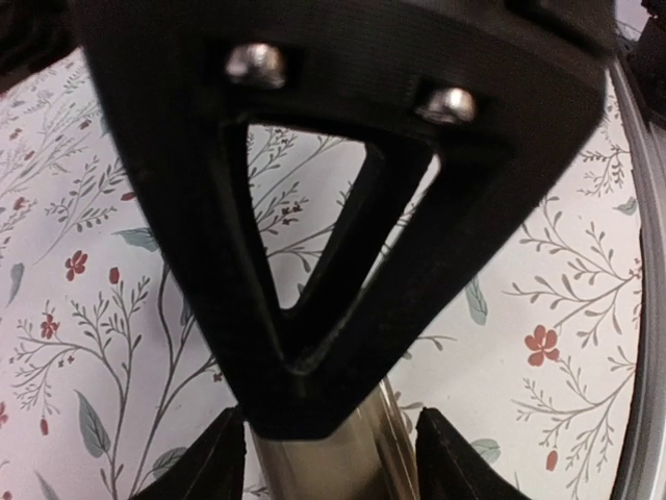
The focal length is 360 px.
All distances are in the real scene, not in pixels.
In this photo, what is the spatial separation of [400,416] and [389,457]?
0.053ft

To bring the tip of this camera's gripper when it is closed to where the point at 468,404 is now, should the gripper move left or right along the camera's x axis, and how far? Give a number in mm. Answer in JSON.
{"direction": "right", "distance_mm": 53}

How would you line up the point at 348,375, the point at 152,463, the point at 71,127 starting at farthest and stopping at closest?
1. the point at 71,127
2. the point at 152,463
3. the point at 348,375

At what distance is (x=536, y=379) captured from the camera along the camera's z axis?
0.122 meters

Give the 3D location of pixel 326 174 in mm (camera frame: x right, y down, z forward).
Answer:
(-2, -36, 178)

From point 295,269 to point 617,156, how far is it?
231 millimetres

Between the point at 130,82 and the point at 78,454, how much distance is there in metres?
0.157

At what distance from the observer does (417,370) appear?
0.418 ft

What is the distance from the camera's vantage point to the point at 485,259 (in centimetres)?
4.8

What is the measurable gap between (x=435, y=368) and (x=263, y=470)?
2.95 inches

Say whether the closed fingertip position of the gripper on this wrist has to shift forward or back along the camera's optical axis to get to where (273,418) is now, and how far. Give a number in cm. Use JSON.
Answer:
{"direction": "back", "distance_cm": 3.5}

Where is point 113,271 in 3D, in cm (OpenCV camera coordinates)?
(-10.6, 1.3, 15.2)

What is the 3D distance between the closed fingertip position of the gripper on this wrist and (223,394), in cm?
5.1

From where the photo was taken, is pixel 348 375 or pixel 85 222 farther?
pixel 85 222

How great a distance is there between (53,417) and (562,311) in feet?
0.775

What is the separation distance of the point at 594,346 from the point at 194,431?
17.4 centimetres

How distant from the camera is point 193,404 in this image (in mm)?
121

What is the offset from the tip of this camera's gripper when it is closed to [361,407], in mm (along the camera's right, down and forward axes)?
(11, 7, 25)

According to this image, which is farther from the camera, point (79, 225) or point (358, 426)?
point (79, 225)

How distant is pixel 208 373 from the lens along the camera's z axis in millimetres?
128

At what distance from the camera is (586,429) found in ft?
0.355

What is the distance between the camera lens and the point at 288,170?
0.180m

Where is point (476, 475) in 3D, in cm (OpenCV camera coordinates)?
(3.0, 4.7, 5.8)

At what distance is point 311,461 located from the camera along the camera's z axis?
0.360 feet

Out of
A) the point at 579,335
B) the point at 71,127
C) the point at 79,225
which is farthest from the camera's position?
the point at 71,127

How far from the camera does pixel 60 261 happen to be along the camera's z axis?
15.5cm
